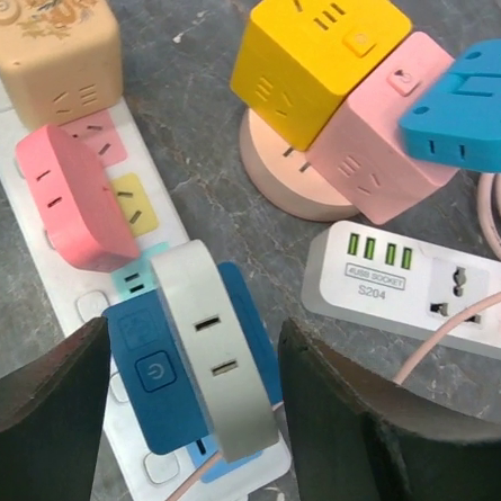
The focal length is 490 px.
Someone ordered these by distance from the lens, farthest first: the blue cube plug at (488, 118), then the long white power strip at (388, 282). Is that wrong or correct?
wrong
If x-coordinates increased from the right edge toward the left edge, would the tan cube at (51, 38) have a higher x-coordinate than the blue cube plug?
yes
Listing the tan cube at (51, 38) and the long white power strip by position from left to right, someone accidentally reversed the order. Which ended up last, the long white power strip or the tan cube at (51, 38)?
the tan cube
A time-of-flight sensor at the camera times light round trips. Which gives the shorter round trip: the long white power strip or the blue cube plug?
the blue cube plug
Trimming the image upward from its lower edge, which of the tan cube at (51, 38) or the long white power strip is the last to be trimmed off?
the tan cube
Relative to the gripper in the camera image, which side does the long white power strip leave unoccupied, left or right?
left
